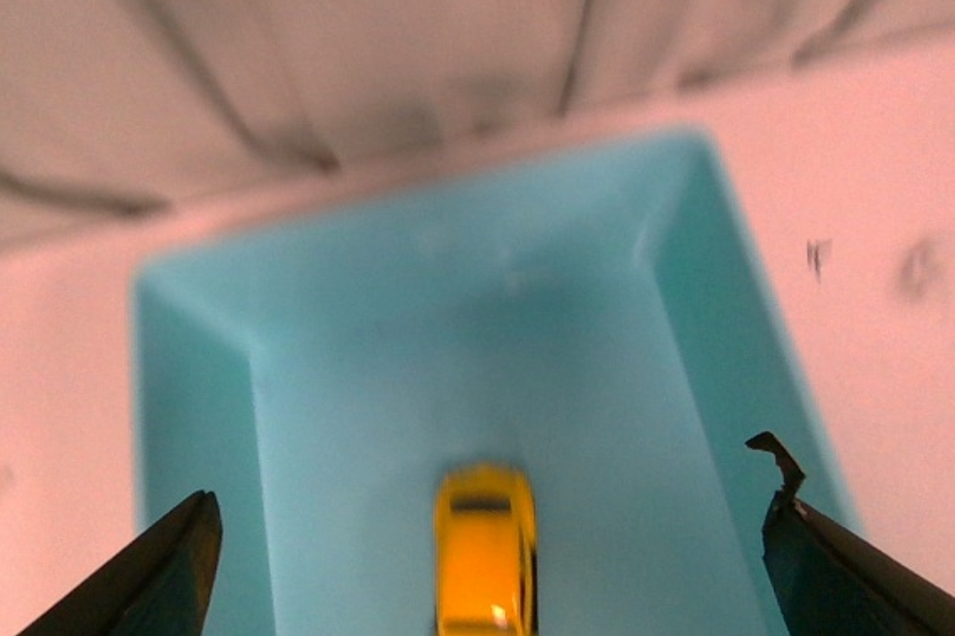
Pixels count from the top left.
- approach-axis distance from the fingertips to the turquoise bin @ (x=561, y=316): 24.0 cm.
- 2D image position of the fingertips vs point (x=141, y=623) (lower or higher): Higher.
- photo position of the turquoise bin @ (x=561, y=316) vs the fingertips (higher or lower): Higher.
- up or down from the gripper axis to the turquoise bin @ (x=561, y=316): Down.
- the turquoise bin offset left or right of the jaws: Right by 6.8 cm.
